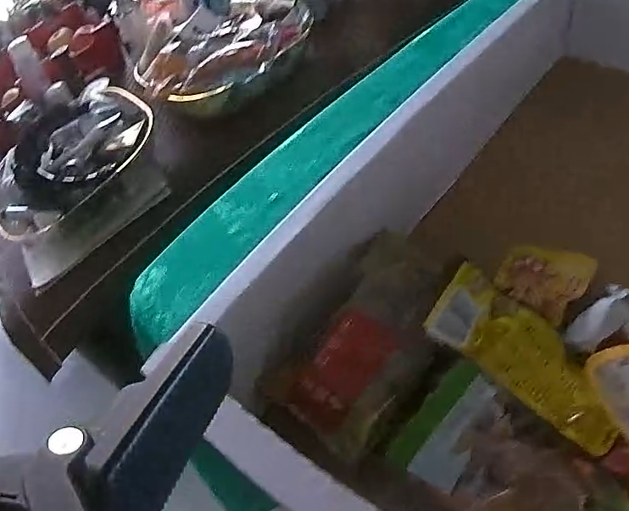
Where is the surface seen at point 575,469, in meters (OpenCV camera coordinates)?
(0.116, 0.108, 0.213)

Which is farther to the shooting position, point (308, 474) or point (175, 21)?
point (175, 21)

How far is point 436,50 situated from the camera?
0.479m

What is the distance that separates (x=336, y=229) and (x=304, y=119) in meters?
0.344

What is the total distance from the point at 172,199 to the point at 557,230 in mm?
408

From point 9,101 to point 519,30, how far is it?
2.634ft

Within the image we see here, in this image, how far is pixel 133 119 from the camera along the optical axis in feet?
1.931

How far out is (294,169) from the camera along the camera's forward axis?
0.428 m

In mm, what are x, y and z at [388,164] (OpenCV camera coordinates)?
(43, -52, 296)

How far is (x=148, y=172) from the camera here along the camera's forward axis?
580mm

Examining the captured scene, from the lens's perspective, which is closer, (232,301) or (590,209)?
(232,301)

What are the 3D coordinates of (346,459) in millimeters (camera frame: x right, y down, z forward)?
(11, 104, 252)

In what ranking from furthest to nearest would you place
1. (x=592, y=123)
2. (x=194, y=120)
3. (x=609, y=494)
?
(x=194, y=120), (x=592, y=123), (x=609, y=494)

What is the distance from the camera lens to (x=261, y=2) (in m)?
0.641

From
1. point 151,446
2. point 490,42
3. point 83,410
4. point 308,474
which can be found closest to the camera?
point 151,446

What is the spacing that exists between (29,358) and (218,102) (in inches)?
14.77

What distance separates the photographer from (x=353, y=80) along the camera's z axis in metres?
0.620

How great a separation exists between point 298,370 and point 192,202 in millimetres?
346

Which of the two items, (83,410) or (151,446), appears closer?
(151,446)

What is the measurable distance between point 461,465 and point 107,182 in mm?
438

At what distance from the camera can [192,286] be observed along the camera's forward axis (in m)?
0.378

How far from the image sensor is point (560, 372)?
23.9 centimetres

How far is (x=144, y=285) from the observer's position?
39.0cm
